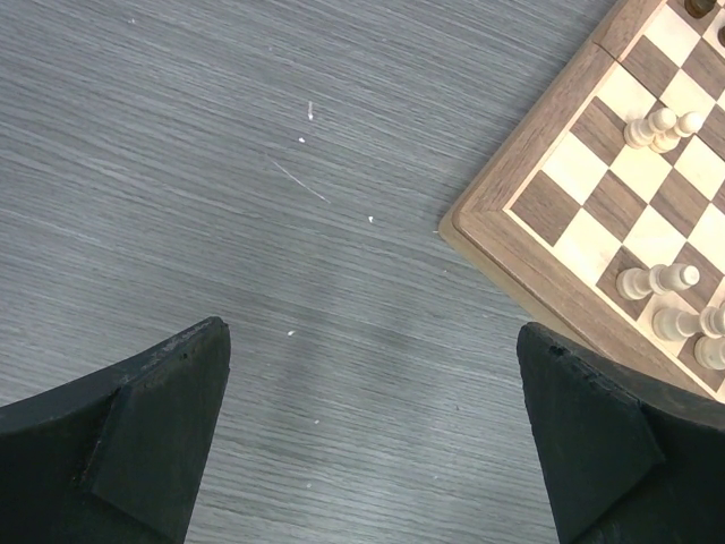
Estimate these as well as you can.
Is the board at pixel 577,170 less than 120 millimetres from the camera?

no

what depth is the spot at pixel 514,423 at

about 260 millimetres

Find the depth of the spot at pixel 607,154.

about 267 millimetres

